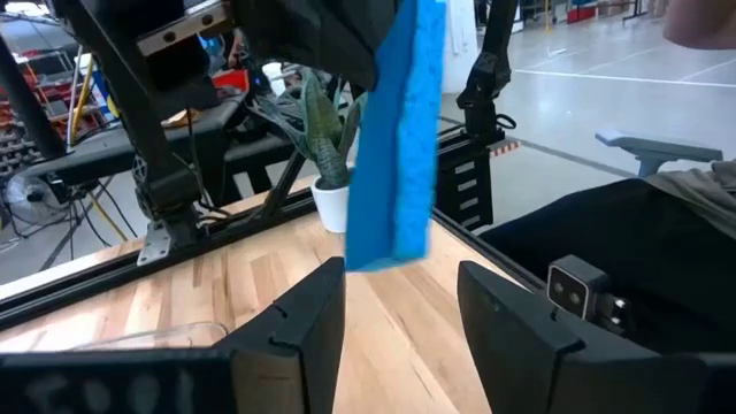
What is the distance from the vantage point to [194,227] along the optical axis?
60.8 cm

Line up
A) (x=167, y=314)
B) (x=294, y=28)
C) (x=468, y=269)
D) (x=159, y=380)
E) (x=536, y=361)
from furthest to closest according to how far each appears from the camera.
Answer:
(x=167, y=314)
(x=294, y=28)
(x=468, y=269)
(x=536, y=361)
(x=159, y=380)

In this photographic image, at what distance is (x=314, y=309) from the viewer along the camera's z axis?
73mm

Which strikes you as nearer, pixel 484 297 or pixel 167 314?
pixel 484 297

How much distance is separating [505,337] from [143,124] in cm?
53.7

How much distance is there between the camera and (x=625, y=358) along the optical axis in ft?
0.171

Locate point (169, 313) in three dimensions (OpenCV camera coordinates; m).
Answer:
(-0.279, 0.141, 0.512)

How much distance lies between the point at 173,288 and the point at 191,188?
0.156 metres

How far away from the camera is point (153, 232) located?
2.012 ft

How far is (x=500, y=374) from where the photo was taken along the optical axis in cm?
7.9

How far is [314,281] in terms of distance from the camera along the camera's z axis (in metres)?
0.088

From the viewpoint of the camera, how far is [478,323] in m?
0.089

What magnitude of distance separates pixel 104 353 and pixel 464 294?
8.1 centimetres

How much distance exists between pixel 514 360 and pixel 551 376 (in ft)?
0.040

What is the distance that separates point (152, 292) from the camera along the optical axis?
22.30 inches

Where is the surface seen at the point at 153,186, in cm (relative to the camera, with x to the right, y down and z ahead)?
(-31.0, -3.5, 52.8)

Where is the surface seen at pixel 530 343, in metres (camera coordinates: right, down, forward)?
(0.029, 0.024, 0.067)

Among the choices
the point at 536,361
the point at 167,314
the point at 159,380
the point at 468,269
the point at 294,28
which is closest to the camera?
the point at 159,380

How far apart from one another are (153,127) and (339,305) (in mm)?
506

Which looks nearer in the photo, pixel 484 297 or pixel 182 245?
pixel 484 297

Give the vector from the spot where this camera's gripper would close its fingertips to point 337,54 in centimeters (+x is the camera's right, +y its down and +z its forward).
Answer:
(-2.6, -9.3, 6.5)

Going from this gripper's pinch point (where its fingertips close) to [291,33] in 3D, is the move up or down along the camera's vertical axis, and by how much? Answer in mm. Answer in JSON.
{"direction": "up", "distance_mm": 103}

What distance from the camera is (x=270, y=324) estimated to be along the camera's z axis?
67mm

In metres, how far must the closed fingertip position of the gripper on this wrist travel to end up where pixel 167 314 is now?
0.511

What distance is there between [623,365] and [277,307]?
58mm

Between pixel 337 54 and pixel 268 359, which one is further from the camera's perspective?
pixel 337 54

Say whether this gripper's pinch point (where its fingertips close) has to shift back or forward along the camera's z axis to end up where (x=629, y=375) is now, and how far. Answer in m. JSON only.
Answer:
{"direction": "back", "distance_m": 0.065}
